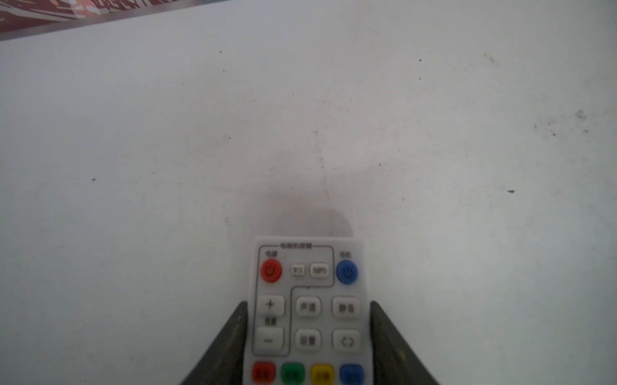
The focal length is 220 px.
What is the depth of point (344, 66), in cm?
12.9
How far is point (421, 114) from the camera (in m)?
0.120
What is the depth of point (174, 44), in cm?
13.7
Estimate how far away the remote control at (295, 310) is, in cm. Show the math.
True size ≈ 4.6 cm
Edge pixels: (248, 310), (369, 310)
Size in the image = 369 - 248 = 121 px
Distance from the camera = focal length · true size / size in the image = 220 · 4.6 / 121 = 8.4 cm
